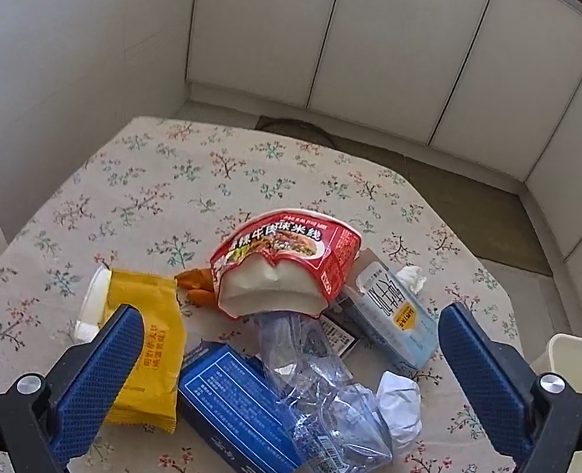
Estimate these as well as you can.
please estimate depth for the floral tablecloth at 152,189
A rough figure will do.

44 centimeters

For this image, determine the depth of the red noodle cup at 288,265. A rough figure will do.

27 centimeters

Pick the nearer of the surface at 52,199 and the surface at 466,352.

the surface at 466,352

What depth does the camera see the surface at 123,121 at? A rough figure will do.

78 centimeters

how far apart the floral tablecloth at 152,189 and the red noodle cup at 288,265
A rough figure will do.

25 centimeters

